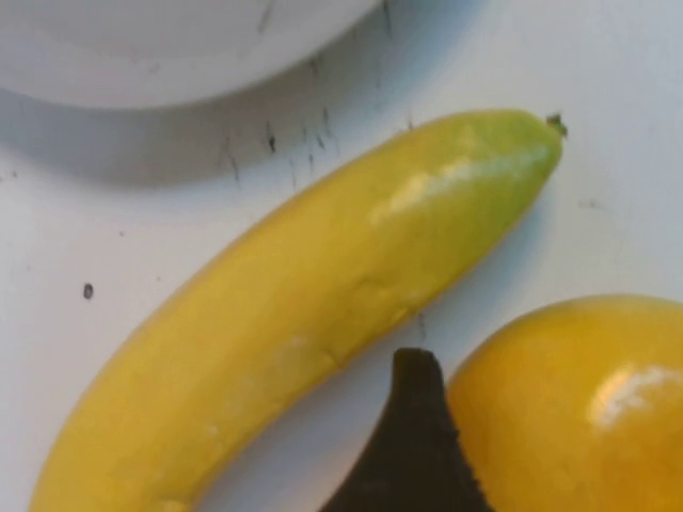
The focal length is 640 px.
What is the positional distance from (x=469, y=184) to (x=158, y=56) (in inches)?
3.25

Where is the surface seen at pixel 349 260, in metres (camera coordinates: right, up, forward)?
(0.002, 0.001, 0.118)

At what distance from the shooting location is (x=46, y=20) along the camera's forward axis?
0.514ft

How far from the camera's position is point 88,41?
0.155 meters

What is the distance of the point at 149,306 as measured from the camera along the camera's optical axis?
6.50 inches

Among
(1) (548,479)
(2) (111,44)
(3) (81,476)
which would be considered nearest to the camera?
(1) (548,479)

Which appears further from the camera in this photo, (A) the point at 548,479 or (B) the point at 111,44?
(B) the point at 111,44

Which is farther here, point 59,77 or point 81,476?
point 59,77

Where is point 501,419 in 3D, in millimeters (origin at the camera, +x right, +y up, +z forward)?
(27, -25, 105)

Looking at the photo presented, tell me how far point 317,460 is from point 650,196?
0.097m

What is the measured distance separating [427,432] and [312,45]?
0.093 metres

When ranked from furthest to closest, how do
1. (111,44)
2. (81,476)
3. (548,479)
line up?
(111,44) > (81,476) > (548,479)

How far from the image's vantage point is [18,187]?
0.559 feet

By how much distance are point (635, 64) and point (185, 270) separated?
0.366 feet

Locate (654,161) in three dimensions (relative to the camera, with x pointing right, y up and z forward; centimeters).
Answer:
(6.6, 2.1, 13.5)

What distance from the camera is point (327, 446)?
15.8cm

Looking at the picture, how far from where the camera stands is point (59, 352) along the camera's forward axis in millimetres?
173

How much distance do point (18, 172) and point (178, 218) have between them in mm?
47

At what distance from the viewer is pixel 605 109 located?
136 millimetres

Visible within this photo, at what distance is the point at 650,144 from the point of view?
0.134m

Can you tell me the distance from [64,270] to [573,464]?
0.131m

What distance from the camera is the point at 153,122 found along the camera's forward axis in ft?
0.519
